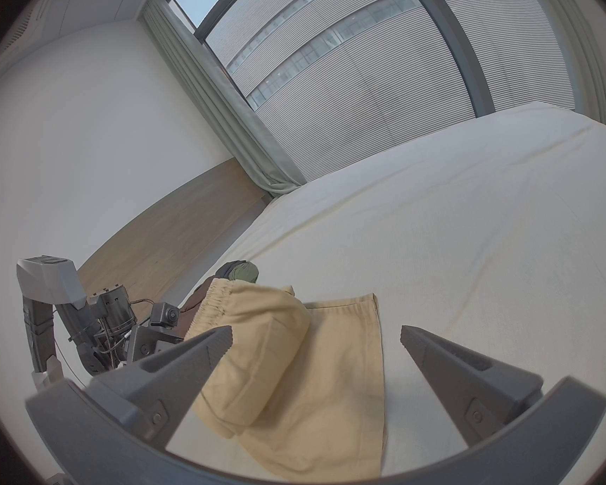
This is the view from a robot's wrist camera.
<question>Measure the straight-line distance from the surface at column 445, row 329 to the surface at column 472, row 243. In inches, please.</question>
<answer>Just about 5.9in.</answer>
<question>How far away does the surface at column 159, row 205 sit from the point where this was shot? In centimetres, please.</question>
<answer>Depth: 86.9cm.</answer>
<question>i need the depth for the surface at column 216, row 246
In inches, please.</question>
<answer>About 42.2in.</answer>
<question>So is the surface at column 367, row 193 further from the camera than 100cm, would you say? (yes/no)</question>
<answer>no</answer>
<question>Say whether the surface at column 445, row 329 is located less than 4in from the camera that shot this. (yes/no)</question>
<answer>no</answer>
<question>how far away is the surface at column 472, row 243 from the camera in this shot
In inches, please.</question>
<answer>8.6in.</answer>
